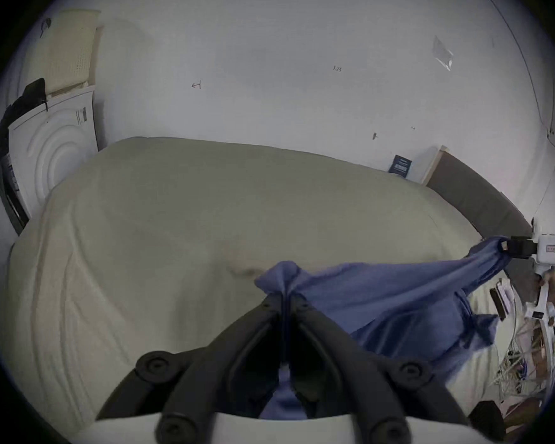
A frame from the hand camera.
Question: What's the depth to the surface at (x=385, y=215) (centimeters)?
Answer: 50.2 cm

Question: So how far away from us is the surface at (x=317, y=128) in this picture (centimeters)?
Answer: 82.2 cm

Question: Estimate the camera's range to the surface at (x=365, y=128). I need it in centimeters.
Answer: 82.9 cm

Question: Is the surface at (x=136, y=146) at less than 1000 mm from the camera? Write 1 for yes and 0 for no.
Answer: 1

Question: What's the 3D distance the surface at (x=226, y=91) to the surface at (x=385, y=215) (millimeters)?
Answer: 841 mm

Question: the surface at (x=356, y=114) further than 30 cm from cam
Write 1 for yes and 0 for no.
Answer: 1

